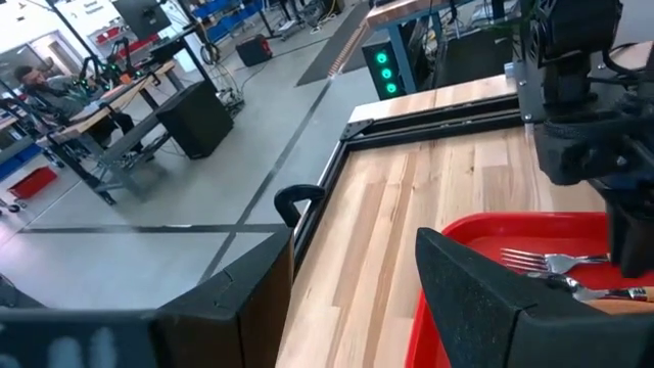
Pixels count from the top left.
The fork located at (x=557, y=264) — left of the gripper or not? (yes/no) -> No.
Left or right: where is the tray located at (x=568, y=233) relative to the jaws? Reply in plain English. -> For alignment with the tray located at (x=568, y=233), the direction of travel is right.
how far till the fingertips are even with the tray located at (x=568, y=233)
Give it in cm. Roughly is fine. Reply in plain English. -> Along the gripper's pointing direction, the tray located at (x=568, y=233) lies ahead of the fingertips by 22 cm.
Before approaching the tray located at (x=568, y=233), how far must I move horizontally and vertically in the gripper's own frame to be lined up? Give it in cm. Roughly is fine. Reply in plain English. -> The sideways and vertical offset from the gripper's axis to the tray located at (x=568, y=233) is 25 cm to the right and 11 cm down.
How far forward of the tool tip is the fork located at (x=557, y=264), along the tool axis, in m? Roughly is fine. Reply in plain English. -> The gripper's remaining advance to be level with the fork located at (x=557, y=264) is 0.19 m.
